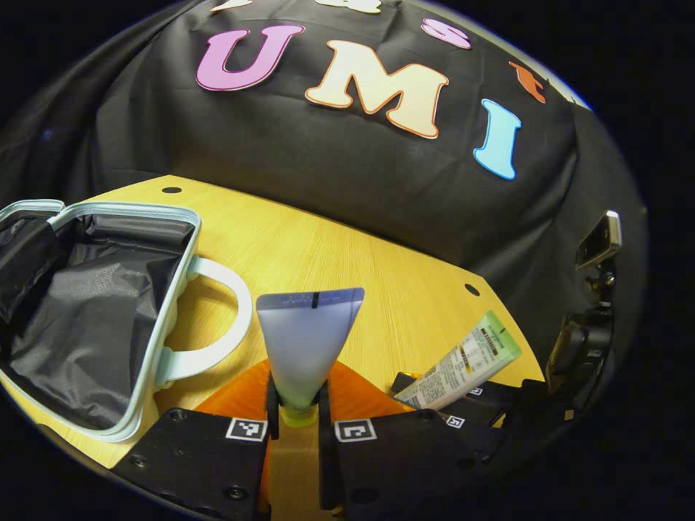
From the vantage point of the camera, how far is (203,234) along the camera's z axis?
13.49 inches

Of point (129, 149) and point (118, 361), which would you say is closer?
point (118, 361)

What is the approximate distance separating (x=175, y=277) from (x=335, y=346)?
153 millimetres

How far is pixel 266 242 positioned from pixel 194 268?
203mm

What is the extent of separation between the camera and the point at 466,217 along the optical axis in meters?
0.60

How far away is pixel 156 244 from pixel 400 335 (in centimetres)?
36.9

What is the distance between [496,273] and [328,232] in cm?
61.8

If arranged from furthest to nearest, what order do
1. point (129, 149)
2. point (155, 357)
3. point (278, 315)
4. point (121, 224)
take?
point (129, 149) → point (121, 224) → point (155, 357) → point (278, 315)

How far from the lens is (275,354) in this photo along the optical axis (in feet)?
0.25

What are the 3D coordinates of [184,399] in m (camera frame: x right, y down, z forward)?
(-0.124, 0.130, 0.119)

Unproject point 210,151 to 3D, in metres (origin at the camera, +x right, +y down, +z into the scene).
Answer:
(-0.372, -0.361, 0.505)

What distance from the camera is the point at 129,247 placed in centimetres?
21.3

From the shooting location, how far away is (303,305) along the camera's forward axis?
0.07 m

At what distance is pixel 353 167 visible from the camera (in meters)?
0.54

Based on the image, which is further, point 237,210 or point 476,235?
point 476,235

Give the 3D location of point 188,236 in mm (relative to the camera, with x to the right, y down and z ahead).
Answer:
(-202, -37, 245)

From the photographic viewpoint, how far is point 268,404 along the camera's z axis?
7.7 centimetres

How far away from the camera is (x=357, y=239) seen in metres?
0.56

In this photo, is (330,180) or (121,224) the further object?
(330,180)

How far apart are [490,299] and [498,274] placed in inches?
7.89

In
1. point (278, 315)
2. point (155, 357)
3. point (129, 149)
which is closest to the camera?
point (278, 315)

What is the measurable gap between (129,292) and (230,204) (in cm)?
39.1

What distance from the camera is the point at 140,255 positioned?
8.26 inches
